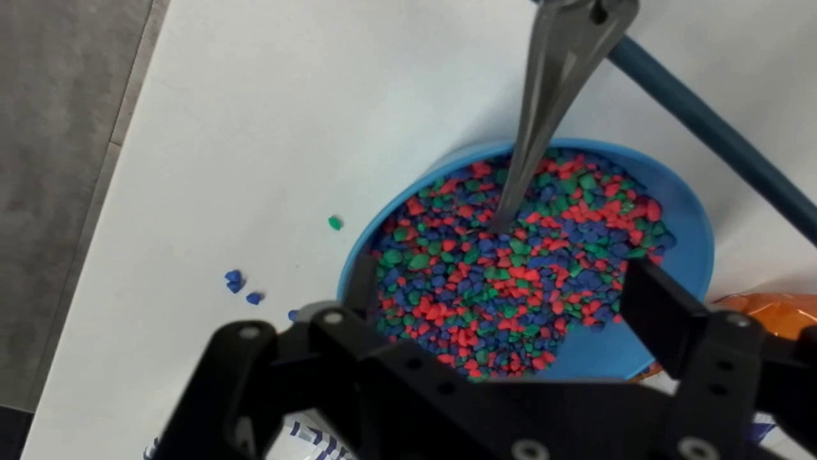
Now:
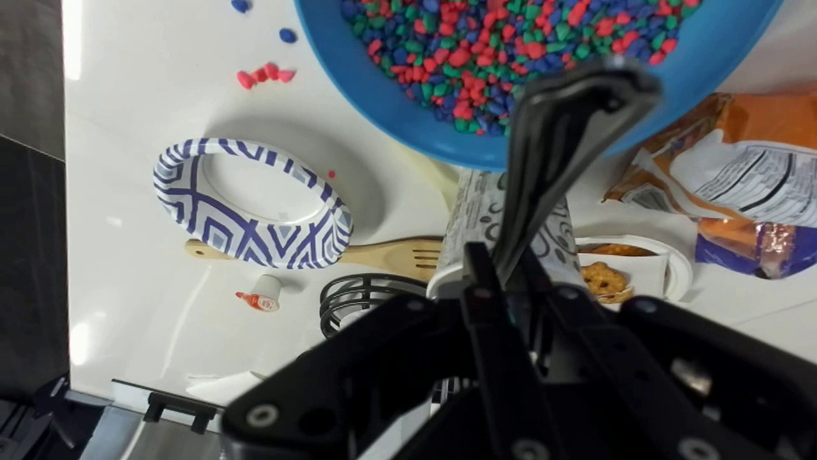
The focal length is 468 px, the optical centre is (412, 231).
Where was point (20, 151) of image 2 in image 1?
out of view
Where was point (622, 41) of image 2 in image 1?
[589, 306]
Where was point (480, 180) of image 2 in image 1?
hidden
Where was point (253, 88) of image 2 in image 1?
hidden
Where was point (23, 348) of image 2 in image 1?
out of view
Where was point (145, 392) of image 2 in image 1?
out of view
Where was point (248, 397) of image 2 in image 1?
on the gripper
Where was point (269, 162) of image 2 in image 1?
hidden
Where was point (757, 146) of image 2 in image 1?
hidden
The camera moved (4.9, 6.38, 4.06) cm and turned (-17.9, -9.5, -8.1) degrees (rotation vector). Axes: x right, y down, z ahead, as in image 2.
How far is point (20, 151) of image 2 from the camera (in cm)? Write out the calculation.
Same point in image 1: out of view, so can't triangulate
Depth ≈ 174.0 cm
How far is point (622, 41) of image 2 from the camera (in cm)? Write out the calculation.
Same point in image 1: (589, 306)
Lens distortion: small
Without the rotation = (589, 306) rotated by (17.9, 9.5, 8.1) degrees = (679, 191)
Shift in y = 191 - 41 = 150 px
Pixels from centre = 191 - 231 = -40 px
Depth = (focal length × move down - pixels from centre × move ahead) / shift = (468 × 6.38 - (-40) × 4.06) / 150 = (2985.84 - (-162.4)) / 150 = 3148.24 / 150 = 21.0 cm
